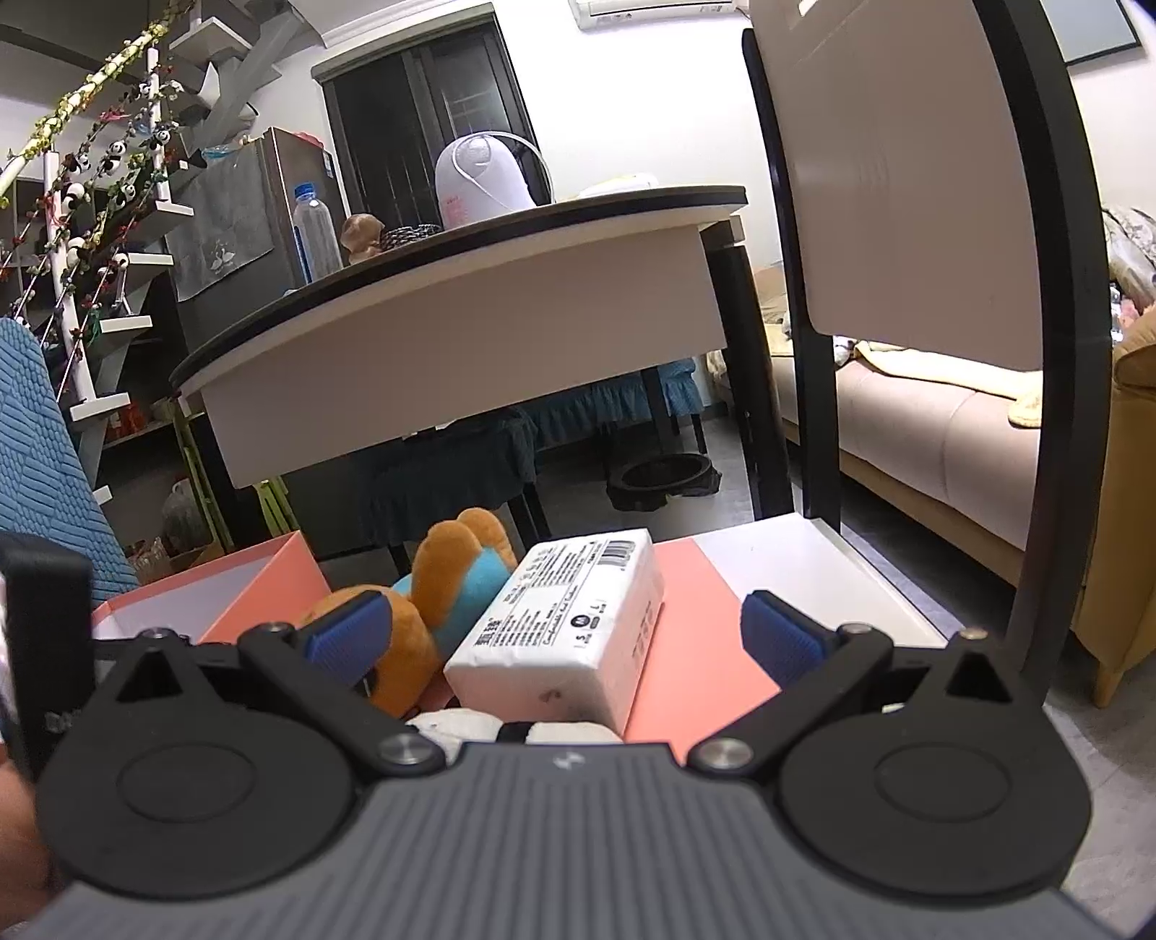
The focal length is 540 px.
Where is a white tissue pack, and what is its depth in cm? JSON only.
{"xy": [560, 644], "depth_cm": 25.1}
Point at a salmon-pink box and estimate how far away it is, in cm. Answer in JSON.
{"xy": [274, 579], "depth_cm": 38.9}
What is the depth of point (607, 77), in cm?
195.7
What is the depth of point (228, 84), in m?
1.546
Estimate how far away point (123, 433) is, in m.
1.757
